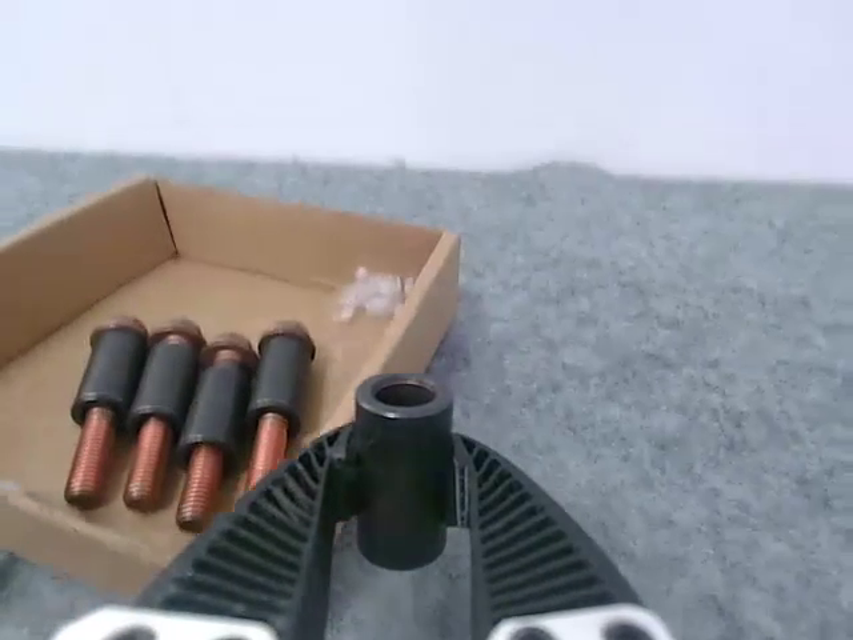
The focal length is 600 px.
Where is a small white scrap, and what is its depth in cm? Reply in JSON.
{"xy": [372, 290], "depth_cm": 25.5}
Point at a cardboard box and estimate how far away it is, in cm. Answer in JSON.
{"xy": [433, 291], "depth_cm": 21.5}
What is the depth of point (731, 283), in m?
0.299
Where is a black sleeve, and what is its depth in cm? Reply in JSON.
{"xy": [400, 460], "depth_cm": 10.6}
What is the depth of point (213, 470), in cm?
17.7
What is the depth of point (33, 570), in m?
0.159
